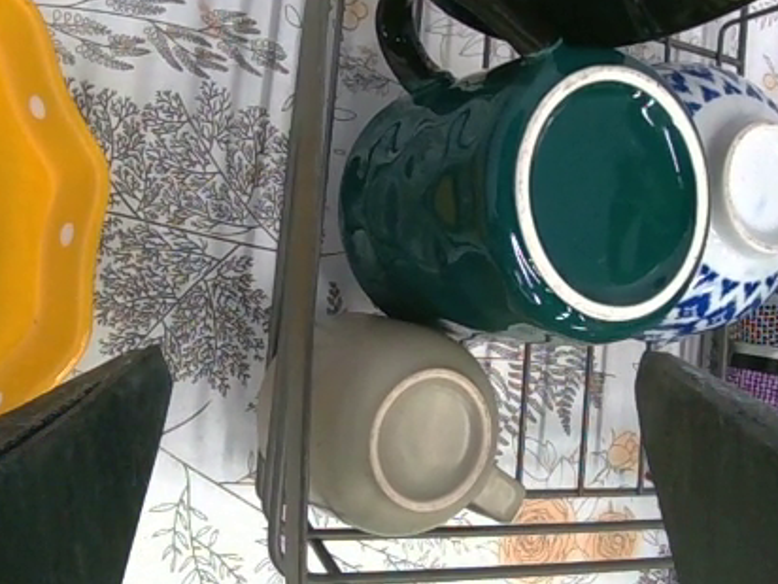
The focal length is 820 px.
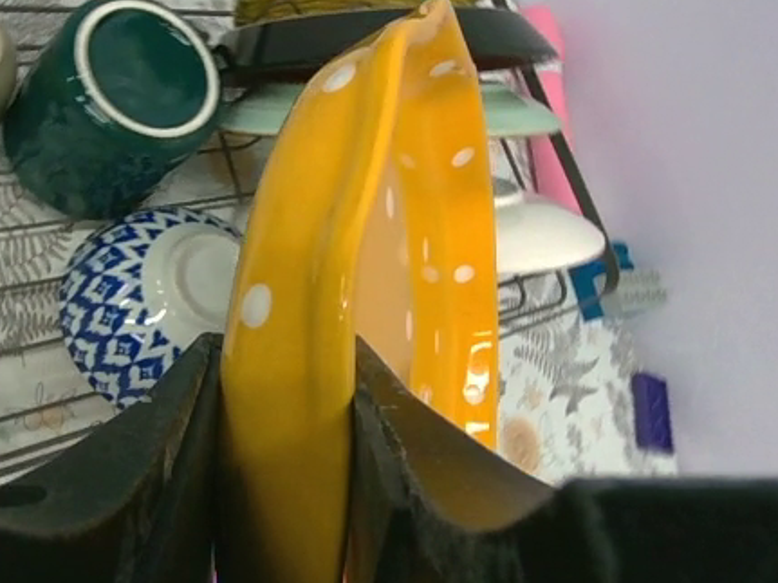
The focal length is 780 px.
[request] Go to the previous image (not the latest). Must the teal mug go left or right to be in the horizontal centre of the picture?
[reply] left
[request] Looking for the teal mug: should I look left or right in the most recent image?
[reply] left
